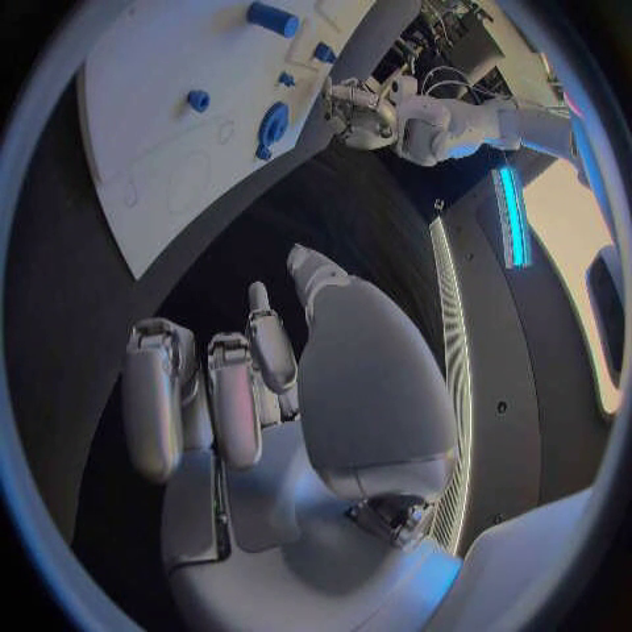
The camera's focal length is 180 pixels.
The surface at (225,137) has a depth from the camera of 15.3 cm.
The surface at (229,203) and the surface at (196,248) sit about 9.3 cm from each other.
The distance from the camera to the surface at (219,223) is 29.3 cm.
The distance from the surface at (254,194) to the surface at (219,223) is 12.0 cm.
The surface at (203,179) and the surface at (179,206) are 3.9 cm apart.
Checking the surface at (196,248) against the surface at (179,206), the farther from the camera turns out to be the surface at (196,248).
